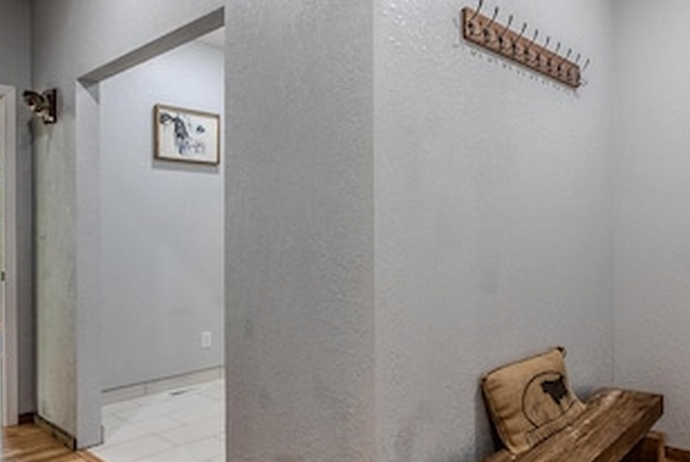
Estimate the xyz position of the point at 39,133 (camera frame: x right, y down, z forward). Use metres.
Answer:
(-1.79, -0.59, 3.77)

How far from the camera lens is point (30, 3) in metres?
3.90

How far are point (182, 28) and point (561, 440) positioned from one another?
2.23 m

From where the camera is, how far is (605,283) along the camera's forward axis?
2855 mm

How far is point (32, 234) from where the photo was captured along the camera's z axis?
3860 mm

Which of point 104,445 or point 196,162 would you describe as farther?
point 196,162

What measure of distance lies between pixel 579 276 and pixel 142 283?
308cm

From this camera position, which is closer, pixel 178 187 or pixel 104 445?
pixel 104 445

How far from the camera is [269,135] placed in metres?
2.04

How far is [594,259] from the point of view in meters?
2.75

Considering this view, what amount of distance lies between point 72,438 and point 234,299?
1814 millimetres

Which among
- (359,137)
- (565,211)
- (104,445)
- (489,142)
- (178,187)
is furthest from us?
(178,187)

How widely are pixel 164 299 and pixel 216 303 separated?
0.45 m

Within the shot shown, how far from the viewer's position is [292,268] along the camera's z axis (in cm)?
196

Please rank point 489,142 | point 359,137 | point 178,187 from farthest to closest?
1. point 178,187
2. point 489,142
3. point 359,137

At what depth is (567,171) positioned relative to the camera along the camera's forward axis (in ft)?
8.30

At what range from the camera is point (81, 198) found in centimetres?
337

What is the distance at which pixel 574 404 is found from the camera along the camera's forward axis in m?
2.28

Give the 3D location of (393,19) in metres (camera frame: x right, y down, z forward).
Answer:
(0.16, -0.63, 1.71)

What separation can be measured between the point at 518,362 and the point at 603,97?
5.00ft

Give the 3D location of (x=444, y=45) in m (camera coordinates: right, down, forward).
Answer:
(0.34, -0.62, 1.89)

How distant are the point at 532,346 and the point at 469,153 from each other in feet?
2.88

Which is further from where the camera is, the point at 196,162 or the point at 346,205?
the point at 196,162
